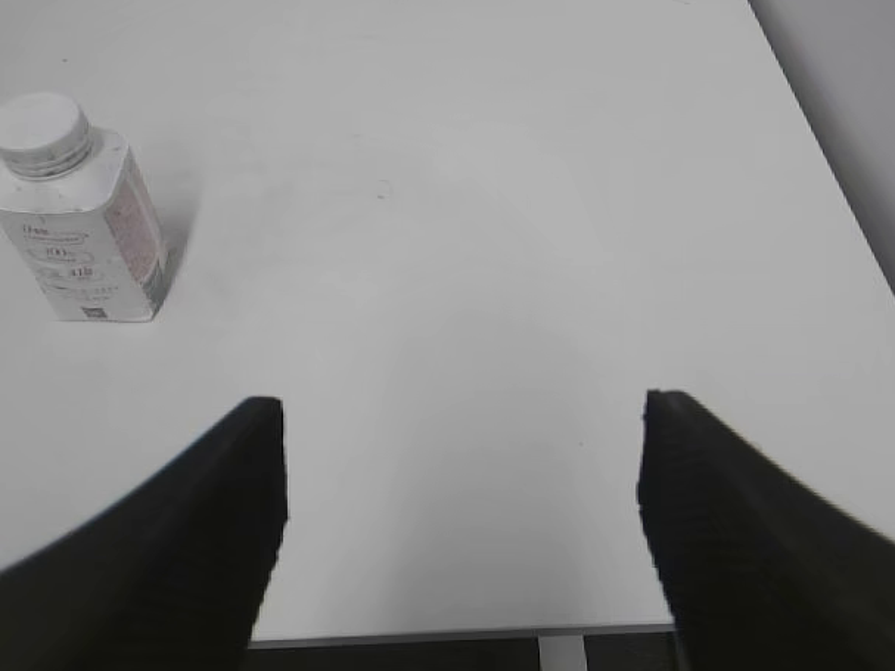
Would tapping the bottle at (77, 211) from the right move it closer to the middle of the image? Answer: No.
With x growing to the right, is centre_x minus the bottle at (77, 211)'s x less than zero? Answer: No.
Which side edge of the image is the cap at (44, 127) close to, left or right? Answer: Left.
